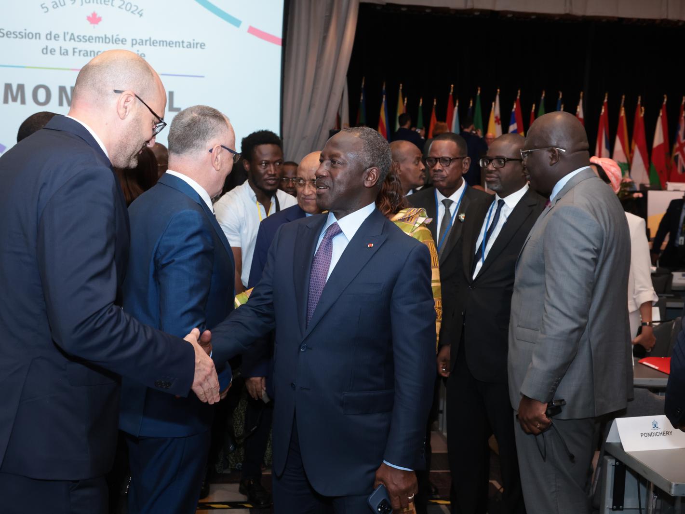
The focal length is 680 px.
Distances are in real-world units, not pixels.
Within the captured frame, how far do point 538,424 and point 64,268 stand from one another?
171cm

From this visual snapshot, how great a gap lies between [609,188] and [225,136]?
4.75 feet

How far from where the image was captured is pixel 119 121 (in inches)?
73.7

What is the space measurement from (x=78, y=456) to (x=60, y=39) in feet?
17.9

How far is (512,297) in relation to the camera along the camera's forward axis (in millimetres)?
2716

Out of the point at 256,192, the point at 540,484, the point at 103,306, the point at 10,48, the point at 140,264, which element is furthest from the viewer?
the point at 10,48

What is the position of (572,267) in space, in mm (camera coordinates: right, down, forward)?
(803, 38, 2366)

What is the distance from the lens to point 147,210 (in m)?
2.16

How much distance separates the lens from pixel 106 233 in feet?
5.39

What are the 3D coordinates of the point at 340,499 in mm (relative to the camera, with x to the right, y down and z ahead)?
(-6, 729, 2045)

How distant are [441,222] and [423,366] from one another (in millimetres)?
1815

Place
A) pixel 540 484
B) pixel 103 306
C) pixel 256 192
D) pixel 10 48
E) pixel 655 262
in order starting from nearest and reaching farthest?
pixel 103 306 < pixel 540 484 < pixel 256 192 < pixel 10 48 < pixel 655 262

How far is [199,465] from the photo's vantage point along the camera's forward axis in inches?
89.7

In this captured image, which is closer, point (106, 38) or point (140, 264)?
point (140, 264)

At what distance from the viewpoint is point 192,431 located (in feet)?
7.32

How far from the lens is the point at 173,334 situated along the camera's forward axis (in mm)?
2058

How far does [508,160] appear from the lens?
10.8 feet

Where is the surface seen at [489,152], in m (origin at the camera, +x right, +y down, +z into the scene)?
(0.73, -0.52, 3.40)

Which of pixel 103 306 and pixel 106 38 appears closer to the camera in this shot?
pixel 103 306

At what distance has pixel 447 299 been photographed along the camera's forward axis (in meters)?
3.43

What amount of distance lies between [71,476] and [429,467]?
2.58 m

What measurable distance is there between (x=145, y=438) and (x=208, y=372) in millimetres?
420
